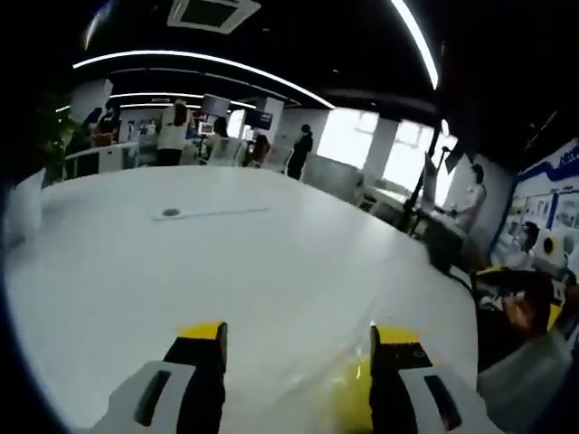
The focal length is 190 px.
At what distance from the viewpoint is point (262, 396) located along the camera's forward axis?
112 mm

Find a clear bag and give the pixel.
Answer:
(313, 380)

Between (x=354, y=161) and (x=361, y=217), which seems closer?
(x=361, y=217)

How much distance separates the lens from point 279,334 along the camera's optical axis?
0.176m

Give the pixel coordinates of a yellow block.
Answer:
[348,398]

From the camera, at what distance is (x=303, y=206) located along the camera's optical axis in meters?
0.585

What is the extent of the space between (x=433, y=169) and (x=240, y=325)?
1023 millimetres

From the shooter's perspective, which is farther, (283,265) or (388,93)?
(388,93)

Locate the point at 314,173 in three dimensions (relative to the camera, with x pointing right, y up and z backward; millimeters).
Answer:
(115, 475, -1387)

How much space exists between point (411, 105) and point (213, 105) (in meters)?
3.768

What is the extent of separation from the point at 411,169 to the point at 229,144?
152.46 inches

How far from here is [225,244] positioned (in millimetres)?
293

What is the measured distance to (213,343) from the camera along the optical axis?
0.081 meters

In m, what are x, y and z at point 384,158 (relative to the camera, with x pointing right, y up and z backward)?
(2.099, 1.921, -4.132)

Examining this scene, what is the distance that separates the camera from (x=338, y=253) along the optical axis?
369mm

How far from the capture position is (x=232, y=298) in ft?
0.658

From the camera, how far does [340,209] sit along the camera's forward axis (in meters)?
0.678

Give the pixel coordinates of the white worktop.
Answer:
(181, 261)

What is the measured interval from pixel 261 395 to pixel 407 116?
200.52 inches

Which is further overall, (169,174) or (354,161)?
(354,161)
